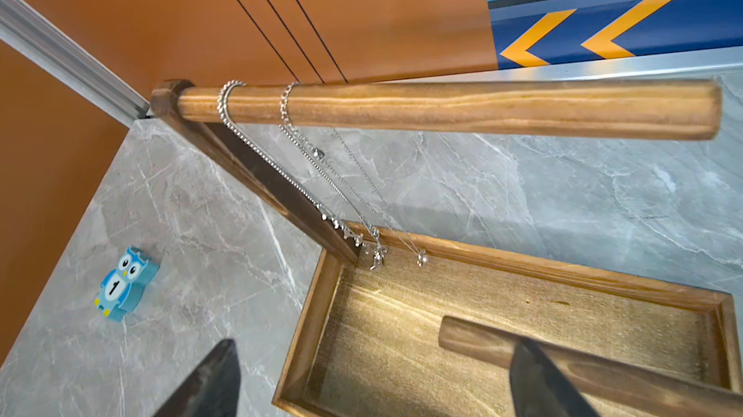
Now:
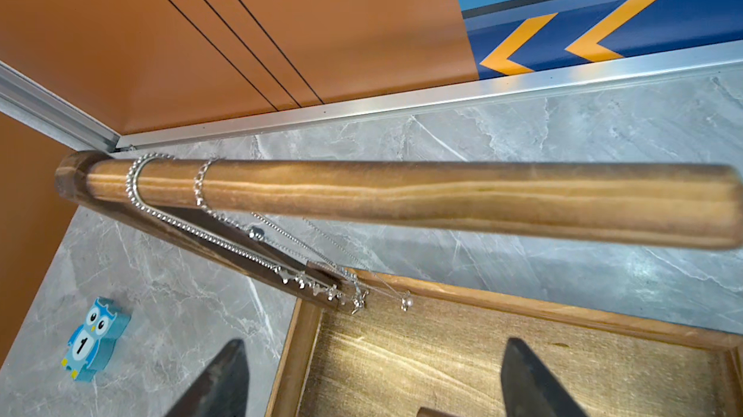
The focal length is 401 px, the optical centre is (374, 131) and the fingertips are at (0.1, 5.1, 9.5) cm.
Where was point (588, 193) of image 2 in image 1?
[606, 96]
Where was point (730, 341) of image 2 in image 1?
[715, 298]
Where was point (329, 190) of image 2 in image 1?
[399, 101]
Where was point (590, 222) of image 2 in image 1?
[605, 118]
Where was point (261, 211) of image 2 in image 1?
[335, 124]
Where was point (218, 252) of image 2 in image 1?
[268, 187]
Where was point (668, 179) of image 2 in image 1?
[666, 85]
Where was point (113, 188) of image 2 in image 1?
[203, 107]
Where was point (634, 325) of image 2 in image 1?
[630, 282]
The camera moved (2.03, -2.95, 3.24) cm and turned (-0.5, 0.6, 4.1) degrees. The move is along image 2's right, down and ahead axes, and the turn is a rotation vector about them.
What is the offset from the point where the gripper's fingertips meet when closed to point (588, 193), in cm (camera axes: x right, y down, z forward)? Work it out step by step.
In image 1: (606, 96)
Lens distortion: small
Corrected for the turn = (606, 96) rotated by (0.5, -0.6, -4.1) degrees = (597, 76)
Shift in y = 76 − 193 = -117 px
Pixels from centre = 76 − 131 = -55 px
Depth = (focal length × move down − pixels from centre × move ahead) / shift = (401 × (-2.95) − (-55) × 3.24) / (-117) = (-1182.95 − (-178.2)) / (-117) = -1004.75 / (-117) = 8.6 cm
Right of the camera = (x − centre x) × depth / focal length = (588 − 374) × 8.6 / 401 = 4.6 cm
Down from the camera = (y − centre y) × depth / focal length = (193 − 131) × 8.6 / 401 = 1.3 cm
Offset = (right, down, depth) − fingertips = (4.6, 1.3, 8.6) − (0.1, 5.1, 9.5) = (4.5, -3.8, -0.9) cm
Would the fingertips close on that exact spot? no
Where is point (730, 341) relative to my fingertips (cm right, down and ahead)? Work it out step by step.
In image 1: (715, 298)
Lens distortion: small
Corrected for the turn = (715, 298) rotated by (0.5, -0.6, -4.1) degrees = (717, 268)
Shift in y = 268 − 341 = -73 px
Pixels from centre = 268 − 131 = 137 px
Depth = (focal length × move down − pixels from centre × move ahead) / shift = (401 × (-2.95) − 137 × 3.24) / (-73) = (-1182.95 − 443.88) / (-73) = -1626.83 / (-73) = 22.3 cm
Right of the camera ≈ 19.9 cm
Down from the camera ≈ 10.9 cm
Offset = (right, down, depth) − fingertips = (19.9, 10.9, 22.3) − (0.1, 5.1, 9.5) = (19.8, 5.8, 12.8) cm
Would the fingertips close on that exact spot? no
